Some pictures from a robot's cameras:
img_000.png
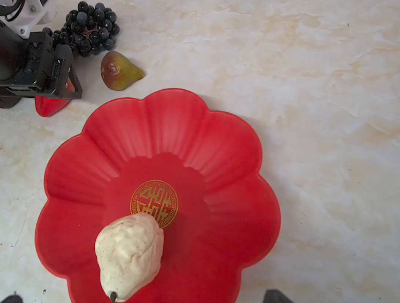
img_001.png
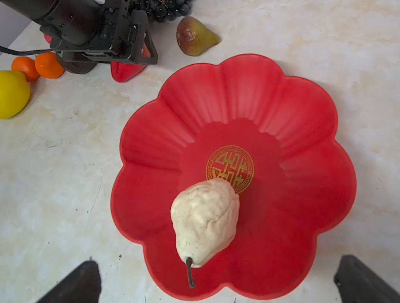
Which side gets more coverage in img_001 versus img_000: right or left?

left

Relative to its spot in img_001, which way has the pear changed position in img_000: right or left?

left

